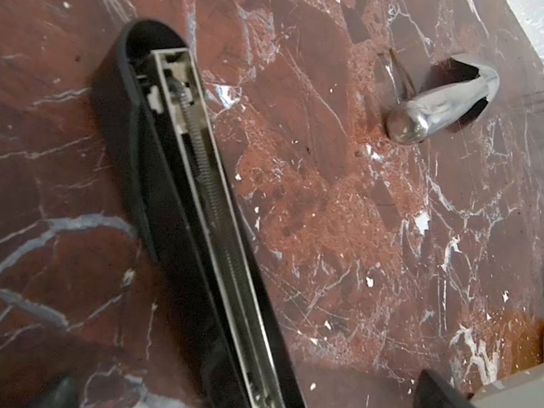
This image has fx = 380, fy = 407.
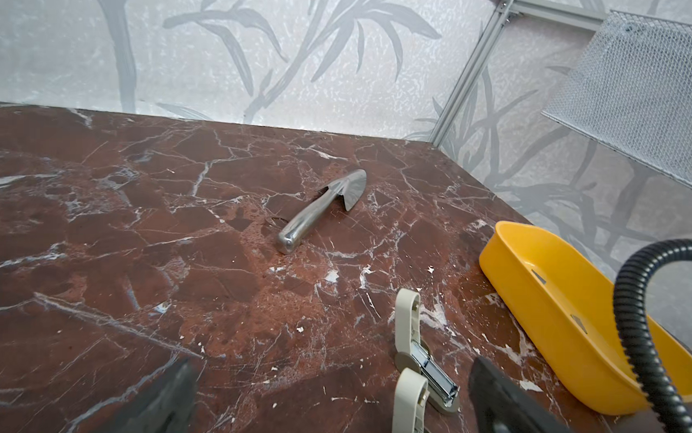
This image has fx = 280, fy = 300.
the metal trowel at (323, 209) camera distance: 376 mm.
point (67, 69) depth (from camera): 392 mm.
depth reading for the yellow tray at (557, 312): 331 mm.
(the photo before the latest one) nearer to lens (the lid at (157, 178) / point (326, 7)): The lid at (157, 178).
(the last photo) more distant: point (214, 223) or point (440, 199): Point (440, 199).
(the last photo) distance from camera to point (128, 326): 214 mm.
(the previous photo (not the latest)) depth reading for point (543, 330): 429 mm.
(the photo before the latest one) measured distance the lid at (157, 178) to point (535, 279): 463 mm.
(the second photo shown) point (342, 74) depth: 635 mm.
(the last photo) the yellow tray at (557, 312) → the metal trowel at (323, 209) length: 299 mm.
